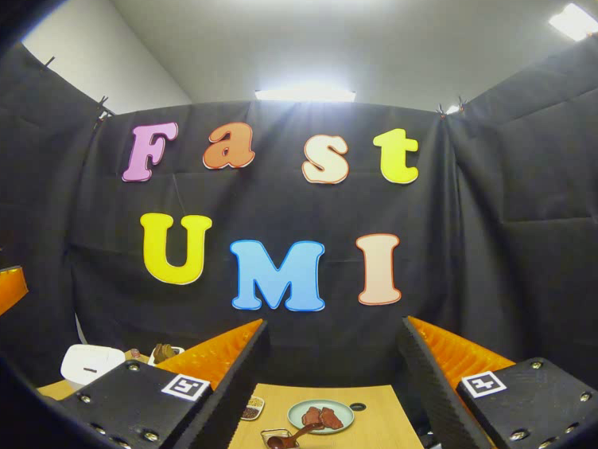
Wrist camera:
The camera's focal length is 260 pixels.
far object the surface at <464, 187> vs the surface at <404, 58> = the surface at <404, 58>
far object the surface at <250, 221> vs the surface at <293, 69> = the surface at <293, 69>
viewer distance to the surface at <386, 269> = 33.3 in
measured depth of the surface at <319, 154> = 37.3 in
the surface at <153, 177> depth value = 36.8 in
